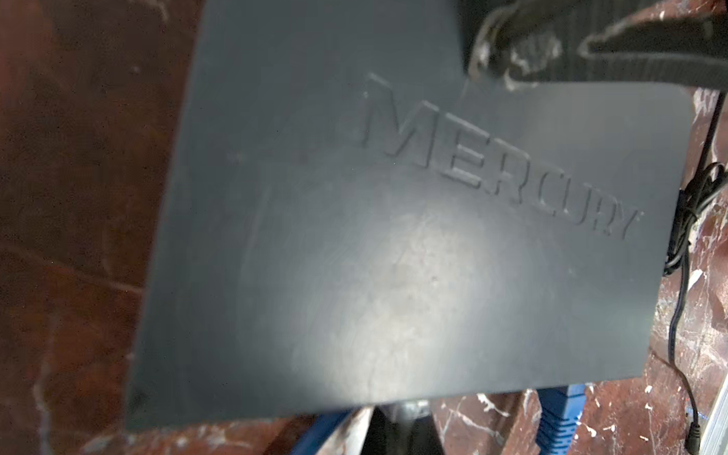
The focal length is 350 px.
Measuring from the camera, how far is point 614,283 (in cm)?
10.9

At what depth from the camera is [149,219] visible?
7.4cm

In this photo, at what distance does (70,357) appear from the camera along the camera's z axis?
0.237 ft

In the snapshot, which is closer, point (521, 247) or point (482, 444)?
point (521, 247)

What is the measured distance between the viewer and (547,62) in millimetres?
70

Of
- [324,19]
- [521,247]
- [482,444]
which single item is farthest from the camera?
[482,444]

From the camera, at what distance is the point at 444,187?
71mm

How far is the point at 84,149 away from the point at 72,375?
40 millimetres

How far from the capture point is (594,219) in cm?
10.0

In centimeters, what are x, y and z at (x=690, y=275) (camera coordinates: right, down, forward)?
(21.5, 2.9, 20.4)

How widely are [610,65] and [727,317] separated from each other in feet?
1.070

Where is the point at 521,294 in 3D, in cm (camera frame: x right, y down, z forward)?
(4.1, 1.6, 8.6)

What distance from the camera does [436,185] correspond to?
70 millimetres

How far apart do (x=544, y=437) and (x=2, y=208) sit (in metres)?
0.160

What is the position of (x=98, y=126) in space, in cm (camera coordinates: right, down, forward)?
(-4.7, -1.7, 6.8)

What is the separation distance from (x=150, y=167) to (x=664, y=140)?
0.524ft

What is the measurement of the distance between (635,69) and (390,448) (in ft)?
0.302

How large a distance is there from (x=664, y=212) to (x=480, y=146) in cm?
10.4

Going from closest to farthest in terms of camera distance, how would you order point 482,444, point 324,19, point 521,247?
point 324,19, point 521,247, point 482,444

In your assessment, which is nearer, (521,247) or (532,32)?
(532,32)

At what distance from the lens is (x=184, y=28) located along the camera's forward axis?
71 mm

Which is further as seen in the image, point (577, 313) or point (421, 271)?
point (577, 313)

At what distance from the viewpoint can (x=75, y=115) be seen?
6.7cm
